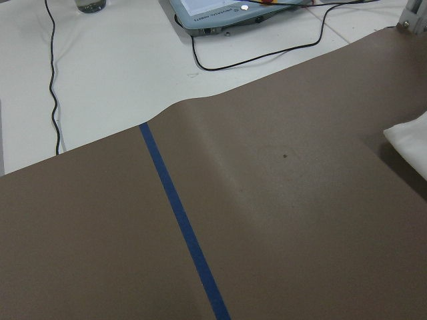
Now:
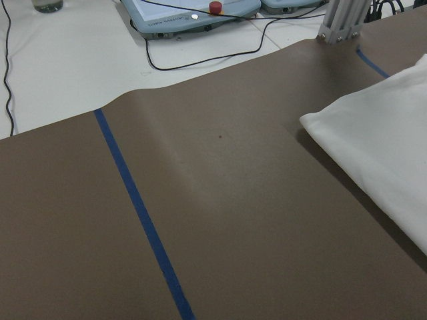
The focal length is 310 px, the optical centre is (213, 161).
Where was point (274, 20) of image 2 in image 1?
[335, 6]
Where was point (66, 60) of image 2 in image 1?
[110, 63]
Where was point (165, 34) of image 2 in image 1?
[212, 29]
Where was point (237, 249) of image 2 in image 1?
[314, 304]
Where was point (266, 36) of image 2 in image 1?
[327, 25]
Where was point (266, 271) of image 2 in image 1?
out of view
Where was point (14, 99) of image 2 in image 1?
[60, 108]
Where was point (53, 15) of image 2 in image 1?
[97, 14]
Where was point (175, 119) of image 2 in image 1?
[230, 133]
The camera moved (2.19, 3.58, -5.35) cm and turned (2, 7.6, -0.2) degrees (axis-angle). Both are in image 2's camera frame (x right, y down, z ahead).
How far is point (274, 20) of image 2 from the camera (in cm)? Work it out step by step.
Same point in image 1: (335, 6)
Lens distortion: small
Corrected for the turn = (335, 6) rotated by (-2, -7.6, 0.2) degrees = (289, 26)
Parallax in x = 289 − 274 = 15 px
Pixels from centre = 289 − 213 = 76 px
Depth = (focal length × move right − pixels from centre × move ahead) ÷ parallax = (310 × 2.19 − 76 × (-5.35)) ÷ 15 = (678.9 − (-406.6)) ÷ 15 = 1085.5 ÷ 15 = 72.4 cm
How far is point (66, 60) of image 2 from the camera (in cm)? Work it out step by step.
Same point in image 1: (110, 63)
Lens distortion: small
Corrected for the turn = (110, 63) rotated by (-2, -7.6, 0.2) degrees = (64, 69)
Parallax in y = 69 − 60 = 9 px, too small to triangulate
Estimated depth ≈ 62.8 cm
